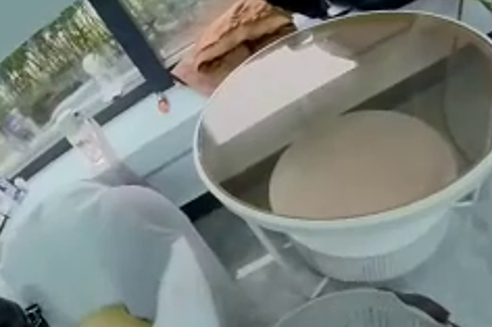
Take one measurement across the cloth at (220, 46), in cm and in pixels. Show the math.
Real size: about 35.7 cm
Opposite edges: (177, 80), (274, 7)
Size in the image = sqrt((274 - 177)^2 + (80 - 7)^2) = 121 px
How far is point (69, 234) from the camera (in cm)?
79.4
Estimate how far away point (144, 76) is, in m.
1.01
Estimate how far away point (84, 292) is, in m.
0.84
